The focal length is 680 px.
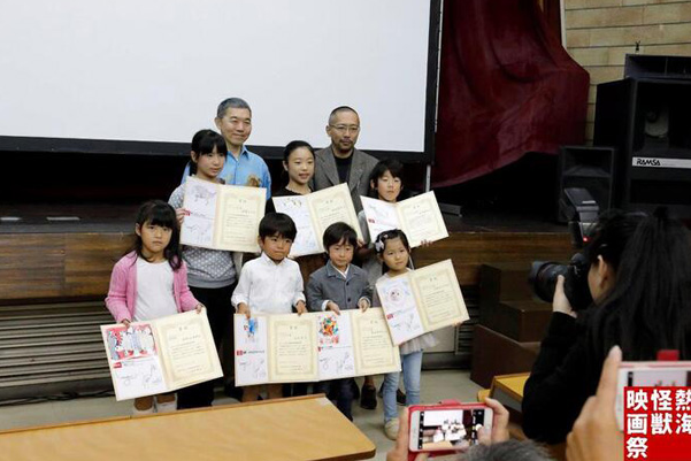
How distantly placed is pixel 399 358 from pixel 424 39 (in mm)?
2425

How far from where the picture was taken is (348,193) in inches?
112

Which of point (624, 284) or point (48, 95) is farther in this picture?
point (48, 95)

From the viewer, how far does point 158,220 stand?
2.44 m

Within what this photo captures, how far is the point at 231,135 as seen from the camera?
280 cm

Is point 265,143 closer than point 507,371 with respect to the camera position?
No

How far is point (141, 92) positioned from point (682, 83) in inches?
125

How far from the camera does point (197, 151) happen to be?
2607 millimetres

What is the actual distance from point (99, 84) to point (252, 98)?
2.82ft

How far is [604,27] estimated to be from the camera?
4937 mm

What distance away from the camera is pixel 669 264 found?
1.17 meters

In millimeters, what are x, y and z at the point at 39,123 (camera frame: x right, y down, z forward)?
(-1638, -573, 3621)

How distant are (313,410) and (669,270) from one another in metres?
1.03

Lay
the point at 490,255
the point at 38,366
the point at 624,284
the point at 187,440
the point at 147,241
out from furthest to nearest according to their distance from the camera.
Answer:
the point at 490,255, the point at 38,366, the point at 147,241, the point at 187,440, the point at 624,284

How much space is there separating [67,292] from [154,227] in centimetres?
68

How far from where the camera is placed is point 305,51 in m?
4.10

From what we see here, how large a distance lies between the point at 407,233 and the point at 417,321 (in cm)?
39

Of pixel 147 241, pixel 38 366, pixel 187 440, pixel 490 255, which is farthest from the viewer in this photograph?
pixel 490 255

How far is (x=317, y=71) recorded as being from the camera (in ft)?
13.6

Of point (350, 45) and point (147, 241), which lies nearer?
point (147, 241)

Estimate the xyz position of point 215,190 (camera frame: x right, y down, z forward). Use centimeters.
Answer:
(-50, -16, 260)

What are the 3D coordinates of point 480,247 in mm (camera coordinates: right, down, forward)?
(707, 91, 3548)

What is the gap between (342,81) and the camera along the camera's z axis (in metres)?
4.19
